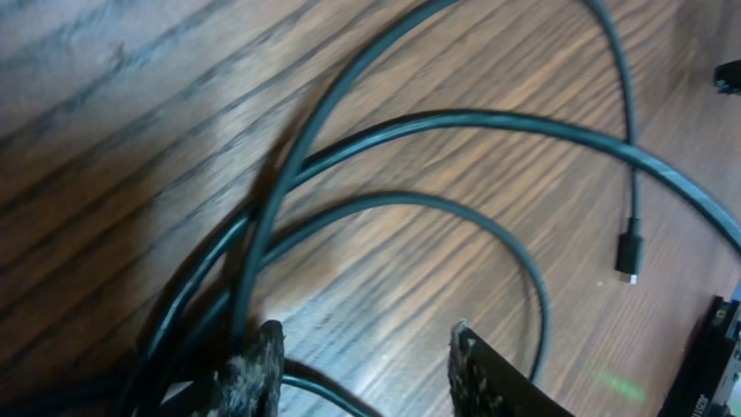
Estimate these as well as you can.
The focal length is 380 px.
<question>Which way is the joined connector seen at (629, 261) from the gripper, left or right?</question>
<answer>right</answer>
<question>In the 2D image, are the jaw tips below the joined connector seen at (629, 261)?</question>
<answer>yes</answer>
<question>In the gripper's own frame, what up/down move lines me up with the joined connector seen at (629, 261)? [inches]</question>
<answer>down by 2</answer>
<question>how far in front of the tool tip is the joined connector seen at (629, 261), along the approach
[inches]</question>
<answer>5</answer>
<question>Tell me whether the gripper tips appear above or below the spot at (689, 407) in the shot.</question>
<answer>above</answer>
